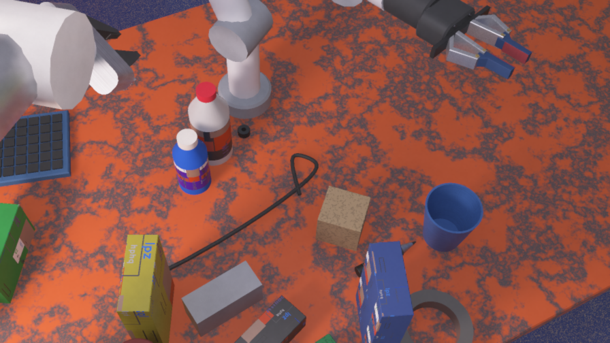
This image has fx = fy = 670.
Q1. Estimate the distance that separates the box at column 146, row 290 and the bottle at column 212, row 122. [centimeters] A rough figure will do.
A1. ~30 cm

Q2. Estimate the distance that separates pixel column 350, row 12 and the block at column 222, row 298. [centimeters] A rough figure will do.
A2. ~65 cm

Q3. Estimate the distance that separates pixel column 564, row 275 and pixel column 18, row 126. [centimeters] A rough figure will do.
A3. ~91 cm

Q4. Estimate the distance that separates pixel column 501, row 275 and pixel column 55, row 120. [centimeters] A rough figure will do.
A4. ~77 cm

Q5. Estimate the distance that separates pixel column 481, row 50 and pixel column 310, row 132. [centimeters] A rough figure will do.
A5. ~40 cm

